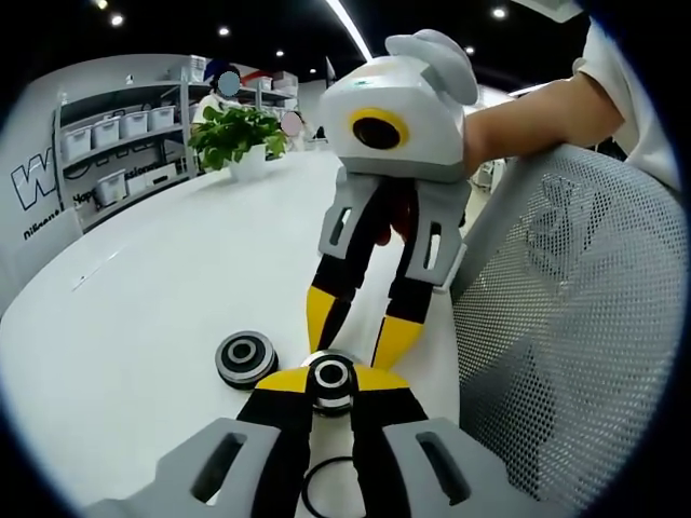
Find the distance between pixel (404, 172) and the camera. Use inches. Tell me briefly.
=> Relative to the camera, pixel (404, 172) sits at a depth of 4.8 in.
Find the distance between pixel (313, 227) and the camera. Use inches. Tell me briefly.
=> Relative to the camera, pixel (313, 227) sits at a depth of 13.7 in.
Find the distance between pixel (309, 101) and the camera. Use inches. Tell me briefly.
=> Relative to the camera, pixel (309, 101) sits at a depth of 177.7 in.
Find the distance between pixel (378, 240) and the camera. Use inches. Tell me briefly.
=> Relative to the camera, pixel (378, 240) sits at a depth of 6.9 in.
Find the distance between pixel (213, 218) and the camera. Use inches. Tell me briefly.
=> Relative to the camera, pixel (213, 218) sits at a depth of 16.3 in.
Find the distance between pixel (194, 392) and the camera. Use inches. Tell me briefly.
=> Relative to the camera, pixel (194, 392) sits at a depth of 4.6 in.
